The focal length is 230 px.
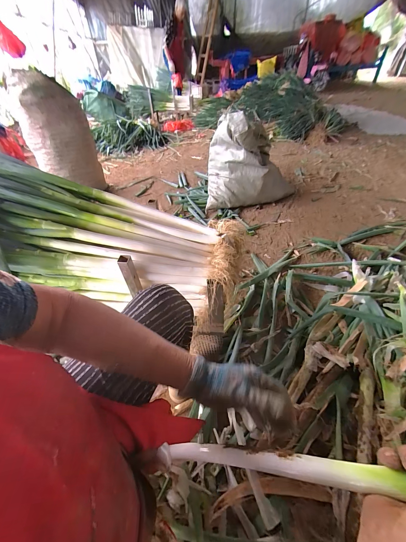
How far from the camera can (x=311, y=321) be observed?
0.721 metres

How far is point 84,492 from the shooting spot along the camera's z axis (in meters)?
0.190

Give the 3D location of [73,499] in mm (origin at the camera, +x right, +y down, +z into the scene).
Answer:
(-98, 173, 176)

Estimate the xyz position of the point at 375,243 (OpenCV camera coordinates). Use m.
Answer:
(0.861, -0.137, 1.168)

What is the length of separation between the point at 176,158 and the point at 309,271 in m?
1.718

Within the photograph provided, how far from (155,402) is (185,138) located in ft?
8.872

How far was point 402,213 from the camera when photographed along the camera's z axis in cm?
133.0

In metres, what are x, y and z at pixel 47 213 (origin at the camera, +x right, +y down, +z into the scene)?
(-0.367, -0.136, 0.551)

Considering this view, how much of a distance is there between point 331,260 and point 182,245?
80.3 centimetres

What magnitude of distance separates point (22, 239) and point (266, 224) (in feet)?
3.727

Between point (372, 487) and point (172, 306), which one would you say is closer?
point (372, 487)

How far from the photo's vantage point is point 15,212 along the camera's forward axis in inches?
20.30

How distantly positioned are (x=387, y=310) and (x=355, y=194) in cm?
117.2

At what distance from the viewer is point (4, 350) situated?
0.196 m

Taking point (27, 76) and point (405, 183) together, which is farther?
point (405, 183)

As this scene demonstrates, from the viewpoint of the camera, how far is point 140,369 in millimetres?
310

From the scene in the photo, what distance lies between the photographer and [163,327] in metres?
0.384

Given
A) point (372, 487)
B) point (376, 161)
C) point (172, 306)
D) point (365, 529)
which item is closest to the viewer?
point (365, 529)

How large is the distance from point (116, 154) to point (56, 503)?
2.517 m

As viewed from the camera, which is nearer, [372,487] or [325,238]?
[372,487]

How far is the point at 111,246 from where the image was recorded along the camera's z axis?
22.63 inches

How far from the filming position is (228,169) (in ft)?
4.432

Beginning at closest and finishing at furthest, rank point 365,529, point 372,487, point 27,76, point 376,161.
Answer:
point 365,529
point 372,487
point 27,76
point 376,161
